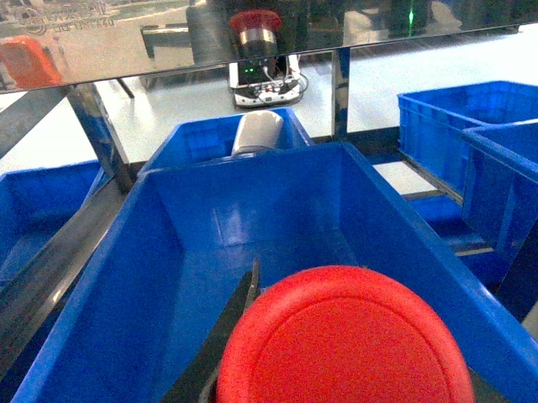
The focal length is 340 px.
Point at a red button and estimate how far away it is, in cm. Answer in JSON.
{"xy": [345, 335], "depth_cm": 6.0}
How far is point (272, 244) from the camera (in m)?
0.632
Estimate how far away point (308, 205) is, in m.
0.620
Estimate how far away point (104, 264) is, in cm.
36.1
